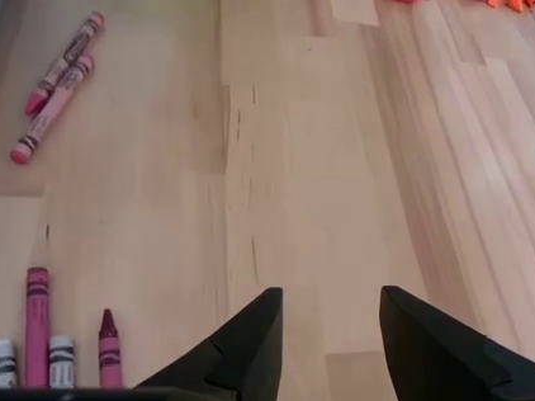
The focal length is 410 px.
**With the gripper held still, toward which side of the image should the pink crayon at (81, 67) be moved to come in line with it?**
Right.

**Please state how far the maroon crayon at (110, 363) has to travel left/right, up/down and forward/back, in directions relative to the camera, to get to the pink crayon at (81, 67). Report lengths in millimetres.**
50 mm to the left, 153 mm up and 72 mm forward.

